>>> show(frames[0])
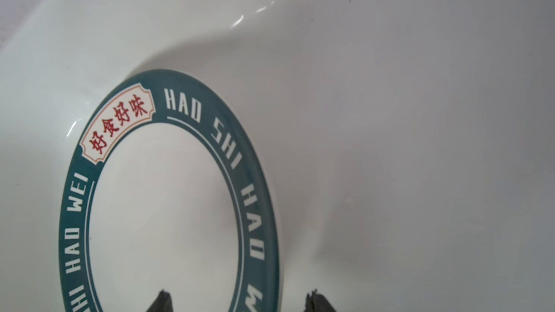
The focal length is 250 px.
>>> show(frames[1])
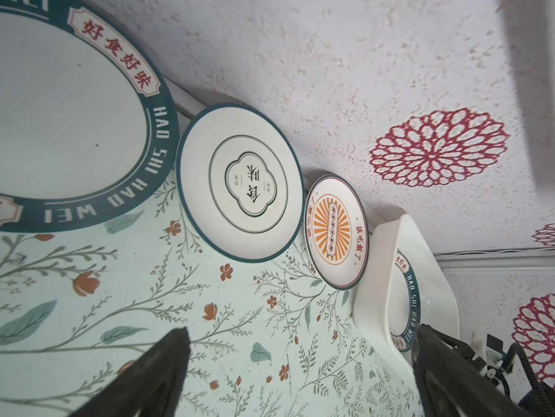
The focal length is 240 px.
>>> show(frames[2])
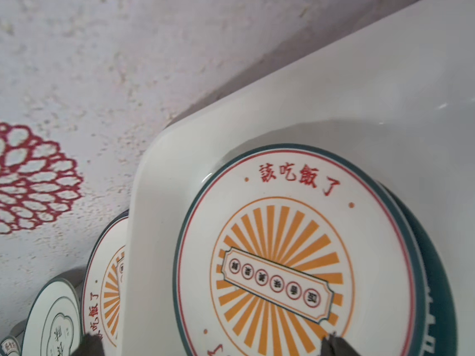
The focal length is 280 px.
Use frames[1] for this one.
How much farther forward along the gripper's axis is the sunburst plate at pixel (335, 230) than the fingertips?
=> About 284 mm, forward only.
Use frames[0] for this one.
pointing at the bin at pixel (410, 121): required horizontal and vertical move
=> Move 70 mm right and 57 mm up.
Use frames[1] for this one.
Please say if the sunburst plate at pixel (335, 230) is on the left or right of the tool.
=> Easy: right.
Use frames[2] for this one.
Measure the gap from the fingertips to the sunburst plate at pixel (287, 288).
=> 113 mm, roughly.
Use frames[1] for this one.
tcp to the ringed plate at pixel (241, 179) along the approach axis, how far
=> 214 mm.
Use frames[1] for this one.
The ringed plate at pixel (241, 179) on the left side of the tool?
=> Yes
